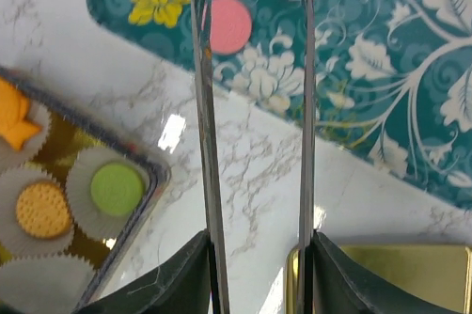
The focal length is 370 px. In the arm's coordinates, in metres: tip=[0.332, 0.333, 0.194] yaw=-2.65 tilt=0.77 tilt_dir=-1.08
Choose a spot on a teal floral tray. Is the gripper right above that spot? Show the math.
Teal floral tray: pixel (423, 98)
Going straight down, the gripper lands at: (262, 193)
Offset right in the picture ≈ 0.138 m
Offset up in the picture ≈ 0.082 m
Picture right, in the arm's axes = (cos(yaw), sin(yaw)) = (cos(-2.65), sin(-2.65)) = (-0.882, -0.472)
Picture up, in the arm's axes = (-sin(yaw), cos(yaw)) = (0.472, -0.882)
Move = offset right · picture right + offset up · picture up = 0.138 · (-0.882, -0.472) + 0.082 · (0.472, -0.882) = (-0.083, -0.137) m
New position = tip + move = (0.332, 0.333) + (-0.083, -0.137) = (0.249, 0.196) m
Length of the move = √((-0.083)² + (-0.137)²) = 0.160 m
Lined up (within 0.02 m)? 0.160 ≥ 0.02, so no
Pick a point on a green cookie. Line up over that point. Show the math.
Green cookie: pixel (117, 185)
Going straight down, the gripper lands at: (262, 193)
Offset right in the picture ≈ -0.123 m
Offset up in the picture ≈ 0.009 m
Picture right, in the arm's axes = (cos(yaw), sin(yaw)) = (cos(-2.65), sin(-2.65)) = (-0.882, -0.472)
Picture up, in the arm's axes = (-sin(yaw), cos(yaw)) = (0.472, -0.882)
Move = offset right · picture right + offset up · picture up = -0.123 · (-0.882, -0.472) + 0.009 · (0.472, -0.882) = (0.113, 0.050) m
New position = tip + move = (0.332, 0.333) + (0.113, 0.050) = (0.445, 0.383) m
Length of the move = √(0.113² + 0.050²) = 0.124 m
Lined up already (within 0.02 m)? 0.124 ≥ 0.02, so no
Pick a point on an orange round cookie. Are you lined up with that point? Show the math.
Orange round cookie: pixel (43, 216)
Going straight down, the gripper lands at: (262, 193)
Offset right in the picture ≈ -0.184 m
Offset up in the picture ≈ -0.016 m
Picture right, in the arm's axes = (cos(yaw), sin(yaw)) = (cos(-2.65), sin(-2.65)) = (-0.882, -0.472)
Picture up, in the arm's axes = (-sin(yaw), cos(yaw)) = (0.472, -0.882)
Move = offset right · picture right + offset up · picture up = -0.184 · (-0.882, -0.472) + (-0.016) · (0.472, -0.882) = (0.155, 0.101) m
New position = tip + move = (0.332, 0.333) + (0.155, 0.101) = (0.487, 0.434) m
Length of the move = √(0.155² + 0.101²) = 0.185 m
Lined up (within 0.02 m)? 0.185 ≥ 0.02, so no
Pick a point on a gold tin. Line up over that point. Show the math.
Gold tin: pixel (442, 274)
Going straight down, the gripper lands at: (262, 193)
Offset right in the picture ≈ 0.163 m
Offset up in the picture ≈ -0.076 m
Picture right, in the arm's axes = (cos(yaw), sin(yaw)) = (cos(-2.65), sin(-2.65)) = (-0.882, -0.472)
Picture up, in the arm's axes = (-sin(yaw), cos(yaw)) = (0.472, -0.882)
Move = offset right · picture right + offset up · picture up = 0.163 · (-0.882, -0.472) + (-0.076) · (0.472, -0.882) = (-0.180, -0.010) m
New position = tip + move = (0.332, 0.333) + (-0.180, -0.010) = (0.152, 0.323) m
Length of the move = √((-0.180)² + (-0.010)²) = 0.180 m
Lined up already (within 0.02 m)? 0.180 ≥ 0.02, so no
